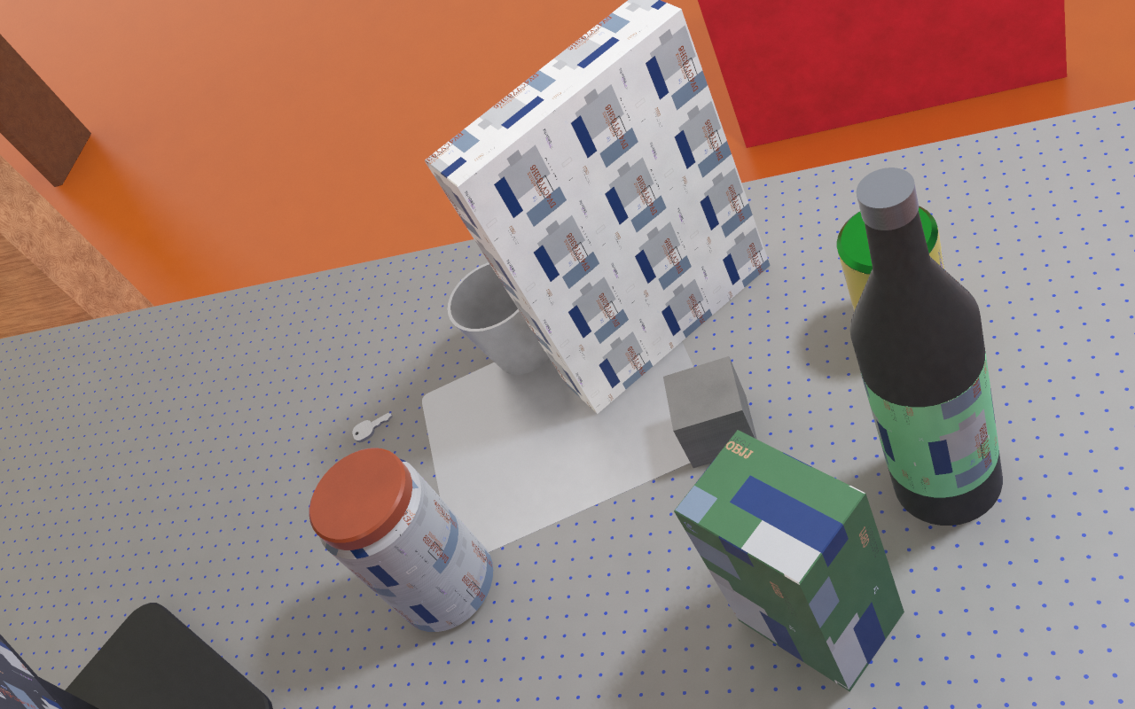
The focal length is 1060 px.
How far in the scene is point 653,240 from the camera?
2.847 feet

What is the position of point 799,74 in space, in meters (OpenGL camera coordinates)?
(0.494, 0.596, -2.254)

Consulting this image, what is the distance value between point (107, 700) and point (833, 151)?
1.86 meters

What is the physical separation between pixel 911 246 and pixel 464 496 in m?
0.49

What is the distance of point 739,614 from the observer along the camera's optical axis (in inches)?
29.54

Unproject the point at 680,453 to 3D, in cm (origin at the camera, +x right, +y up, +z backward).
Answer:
(9.4, -8.2, -87.8)

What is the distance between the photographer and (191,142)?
11.329 feet

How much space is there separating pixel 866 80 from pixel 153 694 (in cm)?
187.8

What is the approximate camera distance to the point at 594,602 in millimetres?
823

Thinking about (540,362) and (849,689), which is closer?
(849,689)

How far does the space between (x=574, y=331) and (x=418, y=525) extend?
0.681 ft

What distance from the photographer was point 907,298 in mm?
600

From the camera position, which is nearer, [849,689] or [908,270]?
[908,270]

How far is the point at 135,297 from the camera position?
2.19 metres

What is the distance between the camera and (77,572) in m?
1.06

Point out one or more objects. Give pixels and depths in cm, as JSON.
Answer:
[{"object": "block", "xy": [707, 409], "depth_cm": 82.5}, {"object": "box", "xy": [608, 199], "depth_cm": 81.8}]

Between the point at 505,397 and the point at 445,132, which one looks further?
the point at 445,132

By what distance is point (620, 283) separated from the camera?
0.87 metres
